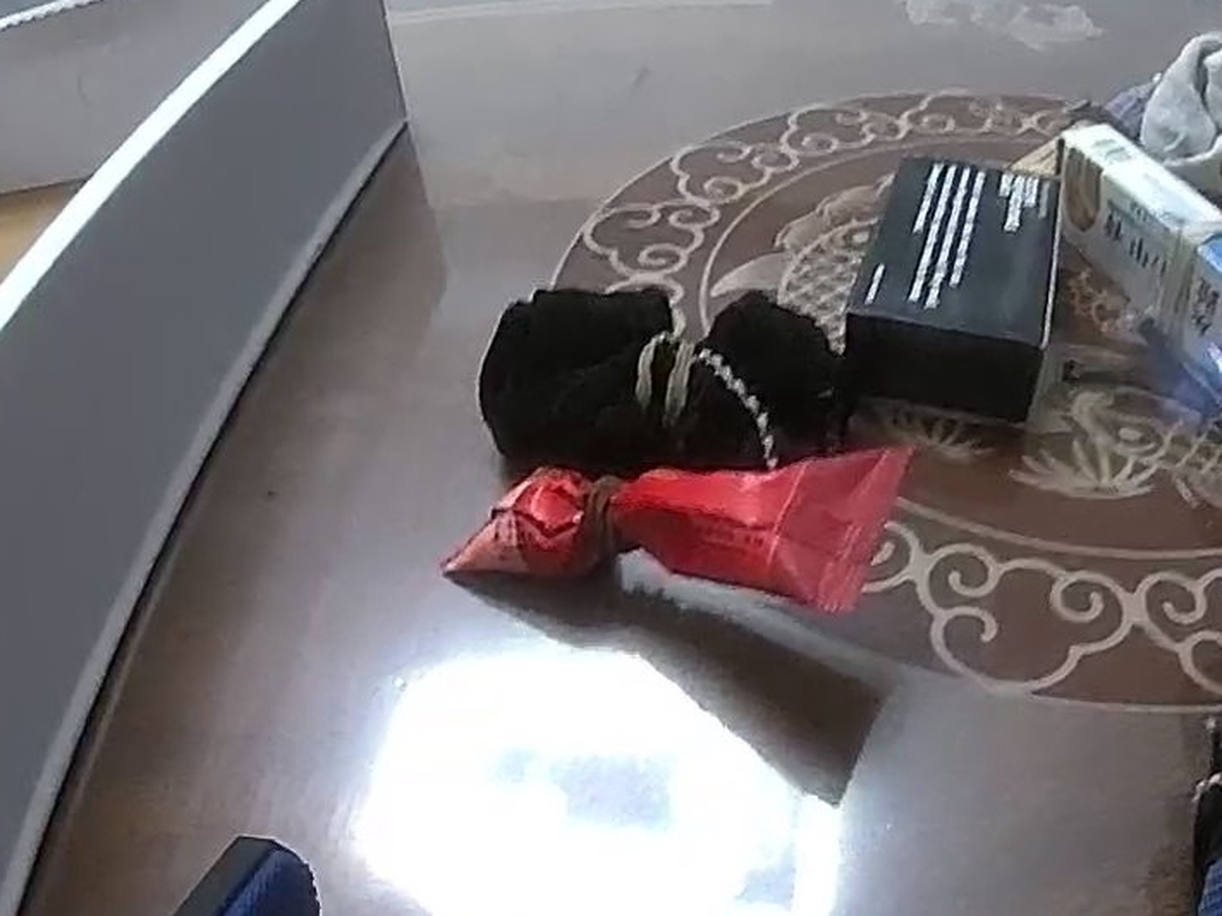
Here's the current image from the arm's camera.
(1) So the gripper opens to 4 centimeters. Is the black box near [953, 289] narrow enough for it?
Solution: no
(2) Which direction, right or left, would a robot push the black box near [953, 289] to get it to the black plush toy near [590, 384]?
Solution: left
